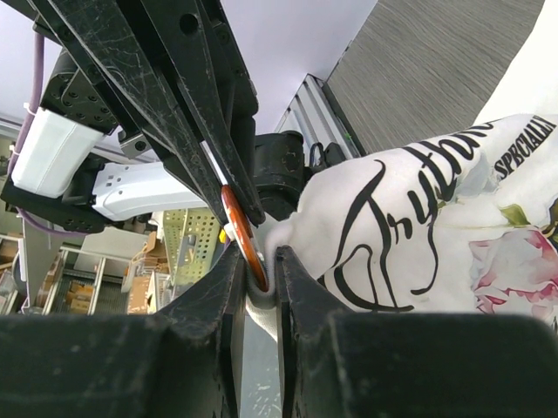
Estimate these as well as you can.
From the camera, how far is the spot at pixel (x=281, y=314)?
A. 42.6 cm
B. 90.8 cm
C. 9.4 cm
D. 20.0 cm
C

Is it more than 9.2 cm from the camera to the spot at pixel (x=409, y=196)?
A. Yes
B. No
A

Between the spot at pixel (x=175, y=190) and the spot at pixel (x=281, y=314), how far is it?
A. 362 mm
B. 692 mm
A

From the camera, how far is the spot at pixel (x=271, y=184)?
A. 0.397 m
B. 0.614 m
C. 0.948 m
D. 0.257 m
A

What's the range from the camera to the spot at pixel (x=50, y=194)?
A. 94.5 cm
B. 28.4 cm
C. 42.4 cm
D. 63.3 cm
C

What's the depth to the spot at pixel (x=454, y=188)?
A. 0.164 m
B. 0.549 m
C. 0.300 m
A

